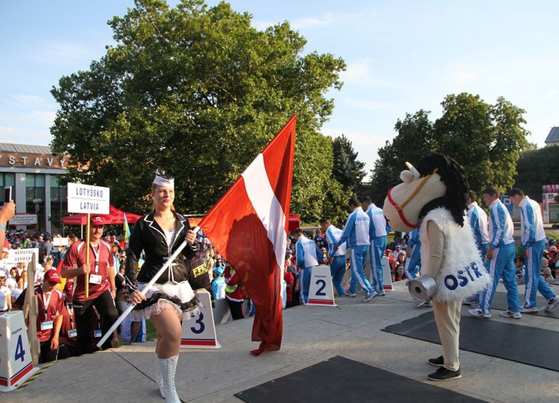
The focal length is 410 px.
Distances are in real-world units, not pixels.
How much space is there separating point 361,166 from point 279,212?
43.5 meters

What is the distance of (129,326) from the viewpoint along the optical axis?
7430 mm

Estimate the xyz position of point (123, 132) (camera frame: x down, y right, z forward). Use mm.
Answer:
(-3097, -6956, 18406)

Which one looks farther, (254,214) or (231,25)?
(231,25)

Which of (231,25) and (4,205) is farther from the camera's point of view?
(231,25)

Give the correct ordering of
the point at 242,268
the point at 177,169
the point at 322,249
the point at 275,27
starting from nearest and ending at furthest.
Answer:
the point at 242,268
the point at 322,249
the point at 177,169
the point at 275,27

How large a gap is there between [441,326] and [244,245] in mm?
2171

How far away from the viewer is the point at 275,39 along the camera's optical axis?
885 inches

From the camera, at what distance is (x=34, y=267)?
510cm

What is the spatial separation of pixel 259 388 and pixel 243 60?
18.6 m

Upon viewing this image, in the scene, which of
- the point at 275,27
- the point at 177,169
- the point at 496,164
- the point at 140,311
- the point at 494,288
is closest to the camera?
the point at 140,311

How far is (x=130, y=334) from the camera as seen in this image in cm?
750

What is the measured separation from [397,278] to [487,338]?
7.13m

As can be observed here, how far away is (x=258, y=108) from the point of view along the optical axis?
20.1 metres

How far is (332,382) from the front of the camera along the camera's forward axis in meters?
3.90

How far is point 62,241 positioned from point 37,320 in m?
13.9

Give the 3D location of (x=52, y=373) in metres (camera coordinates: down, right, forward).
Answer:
(1.83, -2.41, 4.39)

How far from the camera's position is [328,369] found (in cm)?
421

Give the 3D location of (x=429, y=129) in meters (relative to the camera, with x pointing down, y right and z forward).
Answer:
(-6.65, 13.74, 37.94)

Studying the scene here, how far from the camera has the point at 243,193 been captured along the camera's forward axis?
464 centimetres

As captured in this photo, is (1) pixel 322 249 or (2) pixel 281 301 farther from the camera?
(1) pixel 322 249

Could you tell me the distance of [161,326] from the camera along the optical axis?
345 cm

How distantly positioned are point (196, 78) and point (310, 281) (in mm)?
14999
